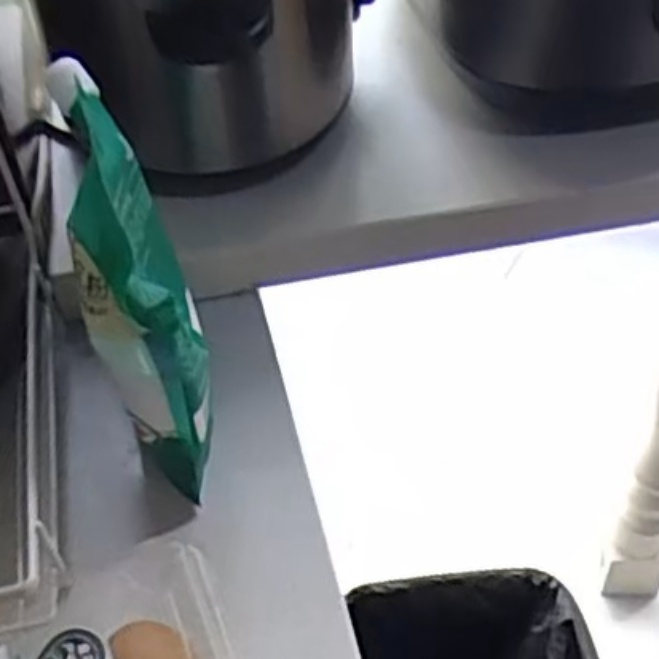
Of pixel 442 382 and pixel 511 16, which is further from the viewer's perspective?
pixel 442 382

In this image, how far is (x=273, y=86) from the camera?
0.598 metres

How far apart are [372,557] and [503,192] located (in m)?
0.910

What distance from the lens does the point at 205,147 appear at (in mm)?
602

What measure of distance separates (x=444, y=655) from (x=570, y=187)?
53.4cm

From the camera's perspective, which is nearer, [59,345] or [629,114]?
[59,345]

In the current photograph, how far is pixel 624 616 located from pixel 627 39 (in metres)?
1.017

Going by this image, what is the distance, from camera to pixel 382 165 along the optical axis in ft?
2.142

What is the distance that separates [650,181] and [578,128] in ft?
0.198

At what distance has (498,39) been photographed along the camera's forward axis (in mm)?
606

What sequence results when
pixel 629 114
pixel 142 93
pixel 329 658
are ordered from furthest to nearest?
pixel 629 114 > pixel 142 93 > pixel 329 658

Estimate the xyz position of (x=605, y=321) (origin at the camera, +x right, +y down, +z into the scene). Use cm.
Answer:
(33.5, -1.0, 120.9)

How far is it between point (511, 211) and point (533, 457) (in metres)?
0.784

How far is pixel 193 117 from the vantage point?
1.927 ft

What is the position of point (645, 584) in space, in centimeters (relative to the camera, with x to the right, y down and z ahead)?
(43.1, 34.8, 136.8)

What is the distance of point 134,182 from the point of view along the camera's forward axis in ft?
1.536

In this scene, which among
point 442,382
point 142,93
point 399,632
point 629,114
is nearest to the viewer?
point 142,93

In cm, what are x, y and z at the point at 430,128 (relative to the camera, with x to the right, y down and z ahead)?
(6.9, -13.9, 68.1)

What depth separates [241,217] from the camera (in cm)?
61.1

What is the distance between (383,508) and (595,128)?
33.11 inches

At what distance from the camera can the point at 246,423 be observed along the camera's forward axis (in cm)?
56.5

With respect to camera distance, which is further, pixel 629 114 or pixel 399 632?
pixel 399 632

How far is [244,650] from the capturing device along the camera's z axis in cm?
47.3
